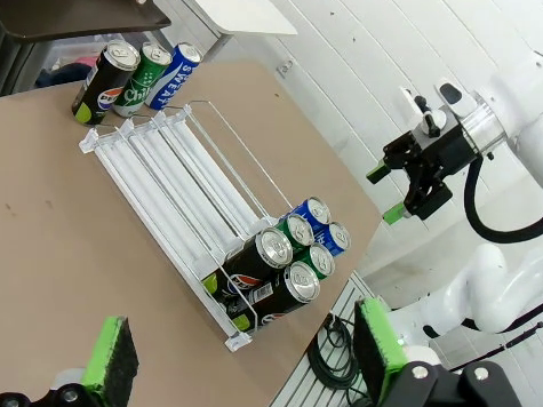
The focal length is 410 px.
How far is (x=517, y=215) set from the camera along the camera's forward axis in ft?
5.944

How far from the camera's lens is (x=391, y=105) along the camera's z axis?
1.948m

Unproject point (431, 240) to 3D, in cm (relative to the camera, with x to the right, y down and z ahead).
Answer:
(85.2, 20.1, 209.4)

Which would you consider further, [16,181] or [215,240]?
[215,240]

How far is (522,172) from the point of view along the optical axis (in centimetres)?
173.1

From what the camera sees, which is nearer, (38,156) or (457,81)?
(38,156)

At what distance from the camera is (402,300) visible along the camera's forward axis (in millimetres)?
2274

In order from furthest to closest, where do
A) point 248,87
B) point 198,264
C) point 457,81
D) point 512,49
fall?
point 457,81, point 512,49, point 248,87, point 198,264

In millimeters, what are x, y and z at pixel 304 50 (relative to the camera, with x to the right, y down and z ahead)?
(176, -785, 2038)

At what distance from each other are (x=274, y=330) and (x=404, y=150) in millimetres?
350

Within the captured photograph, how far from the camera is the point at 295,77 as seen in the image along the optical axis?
2.112 metres

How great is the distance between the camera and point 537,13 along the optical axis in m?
1.441

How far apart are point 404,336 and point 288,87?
1.517 metres

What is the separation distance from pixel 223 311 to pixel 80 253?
0.217 meters

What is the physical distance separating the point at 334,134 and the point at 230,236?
1.557 metres

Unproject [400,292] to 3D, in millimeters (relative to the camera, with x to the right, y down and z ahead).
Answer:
(741, 509, 2266)

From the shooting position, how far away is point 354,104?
6.671ft

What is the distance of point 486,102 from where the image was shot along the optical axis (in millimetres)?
510

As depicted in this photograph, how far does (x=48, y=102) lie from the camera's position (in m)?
0.562

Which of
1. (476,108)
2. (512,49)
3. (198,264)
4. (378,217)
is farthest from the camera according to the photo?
(512,49)

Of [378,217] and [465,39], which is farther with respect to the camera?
[465,39]

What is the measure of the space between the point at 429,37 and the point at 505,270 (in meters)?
1.293

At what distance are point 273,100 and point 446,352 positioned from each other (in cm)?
188.2
